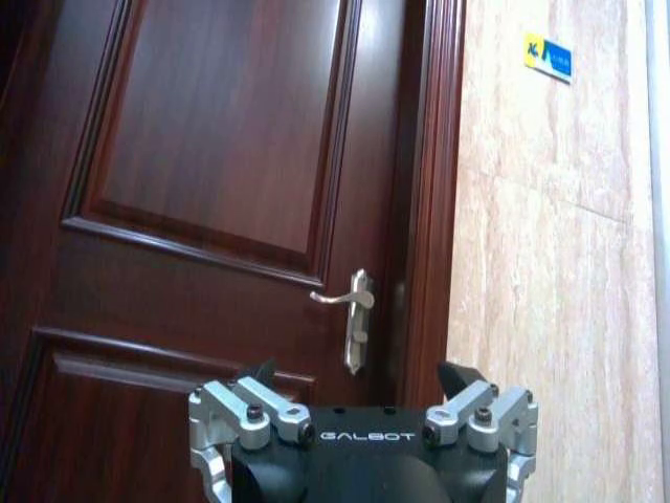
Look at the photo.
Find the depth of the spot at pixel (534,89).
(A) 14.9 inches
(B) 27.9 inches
(B)
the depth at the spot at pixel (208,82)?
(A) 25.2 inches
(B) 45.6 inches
(A)
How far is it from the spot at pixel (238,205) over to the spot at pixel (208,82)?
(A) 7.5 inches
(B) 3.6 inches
(A)
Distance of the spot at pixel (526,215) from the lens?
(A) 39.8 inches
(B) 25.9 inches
(B)
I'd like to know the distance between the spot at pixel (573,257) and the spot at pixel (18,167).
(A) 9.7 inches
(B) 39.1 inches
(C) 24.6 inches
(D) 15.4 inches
(B)
